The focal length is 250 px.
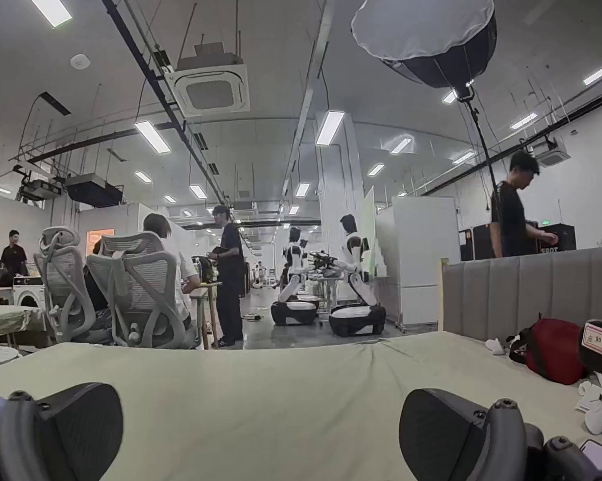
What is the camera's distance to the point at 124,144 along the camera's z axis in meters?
5.86

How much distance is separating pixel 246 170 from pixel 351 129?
12.591ft

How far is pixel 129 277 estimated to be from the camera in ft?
3.36

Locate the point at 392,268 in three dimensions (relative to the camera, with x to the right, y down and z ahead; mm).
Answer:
(1289, 372, 3441)

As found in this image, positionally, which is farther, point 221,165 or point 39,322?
point 221,165

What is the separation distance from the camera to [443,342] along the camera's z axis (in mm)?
963

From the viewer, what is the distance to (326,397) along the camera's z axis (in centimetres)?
57.6

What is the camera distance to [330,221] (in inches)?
249.93

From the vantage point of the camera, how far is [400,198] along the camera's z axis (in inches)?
129.29

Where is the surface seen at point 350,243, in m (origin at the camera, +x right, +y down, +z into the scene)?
(0.611, 0.035, 3.124)

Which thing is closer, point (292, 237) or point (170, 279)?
point (170, 279)

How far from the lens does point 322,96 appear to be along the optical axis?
5.76 meters

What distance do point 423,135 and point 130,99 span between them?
27.299ft

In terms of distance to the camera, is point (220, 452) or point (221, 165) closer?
point (220, 452)

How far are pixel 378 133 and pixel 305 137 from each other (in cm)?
220.2

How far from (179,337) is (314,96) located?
6209mm

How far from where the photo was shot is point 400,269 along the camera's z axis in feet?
10.44

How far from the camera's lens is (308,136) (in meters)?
6.96

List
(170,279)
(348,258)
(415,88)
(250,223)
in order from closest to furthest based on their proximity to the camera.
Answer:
(170,279)
(348,258)
(415,88)
(250,223)

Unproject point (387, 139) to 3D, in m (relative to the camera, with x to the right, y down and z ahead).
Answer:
(2.703, -3.099, 7.273)

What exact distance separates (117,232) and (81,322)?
622.9cm

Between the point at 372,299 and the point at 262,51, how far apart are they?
15.651ft

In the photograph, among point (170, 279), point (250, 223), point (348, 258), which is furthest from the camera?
point (250, 223)
